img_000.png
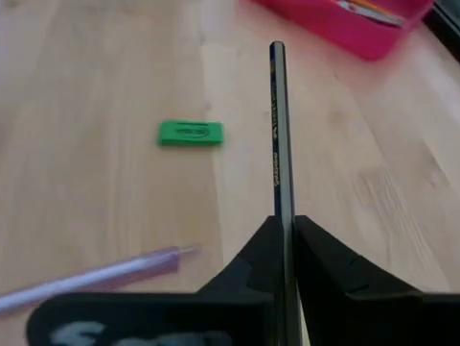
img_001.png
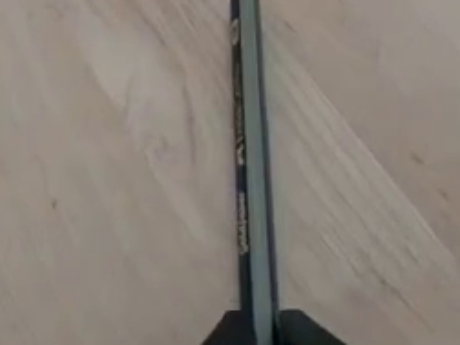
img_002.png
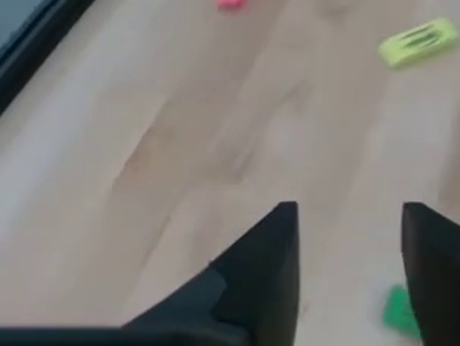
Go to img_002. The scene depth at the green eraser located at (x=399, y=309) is 234 mm.
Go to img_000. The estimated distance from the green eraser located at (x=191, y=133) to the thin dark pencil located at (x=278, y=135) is 123 mm.
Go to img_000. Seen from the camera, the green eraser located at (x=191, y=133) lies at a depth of 235 mm.
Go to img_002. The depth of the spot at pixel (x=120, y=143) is 336 mm.
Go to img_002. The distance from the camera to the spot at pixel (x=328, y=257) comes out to 262 mm.
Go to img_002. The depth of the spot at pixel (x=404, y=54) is 307 mm.
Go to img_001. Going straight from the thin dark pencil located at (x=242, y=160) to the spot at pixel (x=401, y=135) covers 39 mm.
